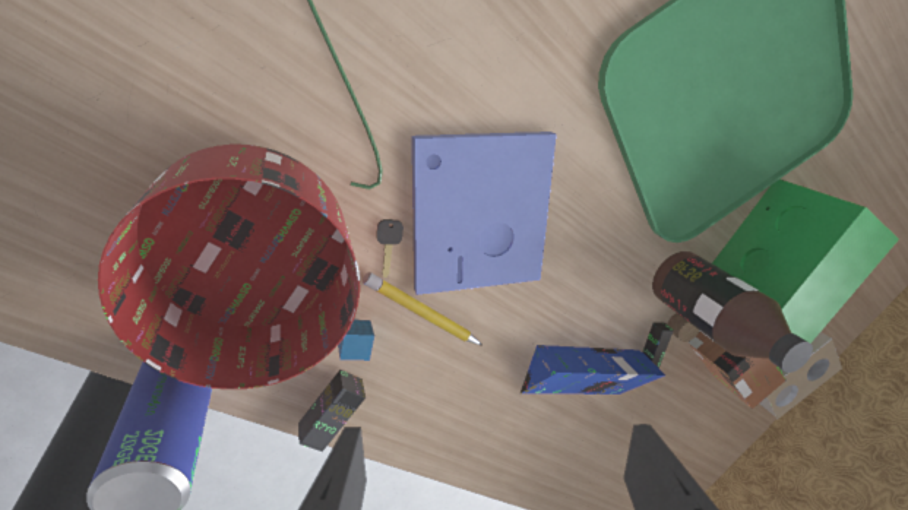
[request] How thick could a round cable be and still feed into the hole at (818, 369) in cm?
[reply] 3.3
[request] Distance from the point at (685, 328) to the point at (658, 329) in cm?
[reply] 2.8
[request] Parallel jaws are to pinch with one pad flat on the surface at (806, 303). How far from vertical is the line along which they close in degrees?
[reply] 0
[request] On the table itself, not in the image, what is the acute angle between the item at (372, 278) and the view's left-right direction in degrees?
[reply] 40
